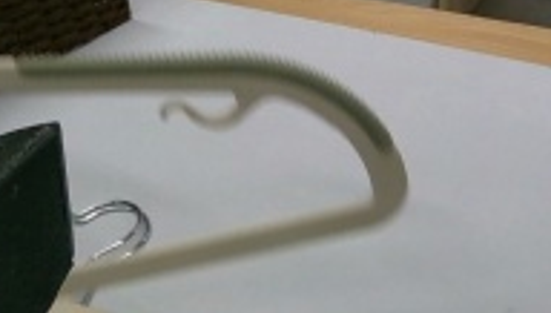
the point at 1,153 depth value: 8.3 cm
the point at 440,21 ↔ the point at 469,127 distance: 18.6 cm
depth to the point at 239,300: 32.0 cm
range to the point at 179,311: 31.9 cm
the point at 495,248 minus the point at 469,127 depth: -8.1 cm
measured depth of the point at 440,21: 55.6 cm
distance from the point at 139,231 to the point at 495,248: 19.7 cm
